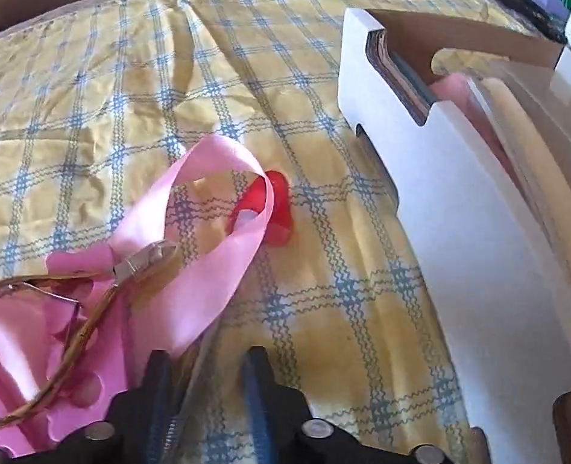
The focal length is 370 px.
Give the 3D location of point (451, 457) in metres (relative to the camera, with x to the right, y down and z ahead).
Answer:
(0.062, 0.073, 0.101)

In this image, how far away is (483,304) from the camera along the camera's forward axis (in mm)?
99

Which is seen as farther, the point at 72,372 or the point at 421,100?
the point at 421,100

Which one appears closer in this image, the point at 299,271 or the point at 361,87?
the point at 299,271

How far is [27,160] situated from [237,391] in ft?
0.547

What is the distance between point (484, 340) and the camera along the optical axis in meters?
0.099

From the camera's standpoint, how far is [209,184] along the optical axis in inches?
6.20

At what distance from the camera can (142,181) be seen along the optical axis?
0.158 meters

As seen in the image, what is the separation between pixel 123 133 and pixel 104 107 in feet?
0.107

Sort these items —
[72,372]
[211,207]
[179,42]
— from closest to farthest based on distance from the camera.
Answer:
[72,372] → [211,207] → [179,42]

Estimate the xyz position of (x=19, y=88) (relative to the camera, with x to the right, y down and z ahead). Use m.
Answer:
(-0.193, -0.117, 0.214)

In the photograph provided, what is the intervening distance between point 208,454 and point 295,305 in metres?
0.059

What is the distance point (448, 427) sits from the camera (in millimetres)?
108

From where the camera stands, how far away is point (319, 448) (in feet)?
0.234

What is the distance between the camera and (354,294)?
0.441ft

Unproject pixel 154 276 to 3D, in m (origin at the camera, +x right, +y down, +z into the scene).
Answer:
(-0.048, 0.016, 0.130)

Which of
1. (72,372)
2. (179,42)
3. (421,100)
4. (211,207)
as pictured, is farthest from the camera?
(179,42)

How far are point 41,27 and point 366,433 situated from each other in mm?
441

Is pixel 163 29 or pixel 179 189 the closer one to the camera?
pixel 179 189

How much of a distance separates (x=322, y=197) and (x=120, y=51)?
0.631 ft

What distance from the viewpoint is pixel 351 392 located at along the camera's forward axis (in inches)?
4.46

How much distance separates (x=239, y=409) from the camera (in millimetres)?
107

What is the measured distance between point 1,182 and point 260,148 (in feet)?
0.463
